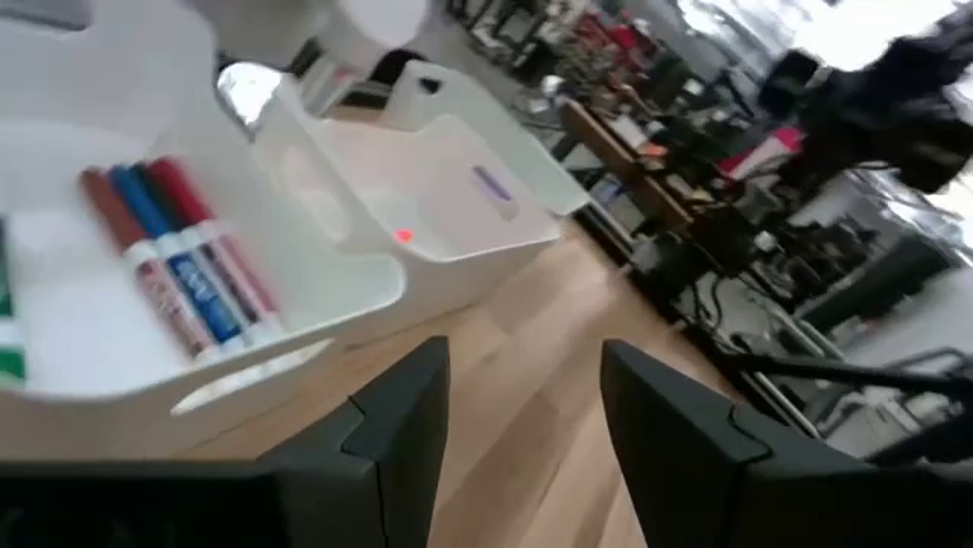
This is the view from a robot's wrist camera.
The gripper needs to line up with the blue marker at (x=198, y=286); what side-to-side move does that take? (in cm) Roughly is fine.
Left by 15cm

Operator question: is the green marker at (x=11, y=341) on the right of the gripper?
No

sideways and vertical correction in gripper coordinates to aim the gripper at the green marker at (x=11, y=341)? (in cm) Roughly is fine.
Left by 17cm / down by 2cm

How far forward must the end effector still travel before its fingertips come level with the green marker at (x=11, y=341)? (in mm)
49mm

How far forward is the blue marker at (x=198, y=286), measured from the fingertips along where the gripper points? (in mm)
114mm

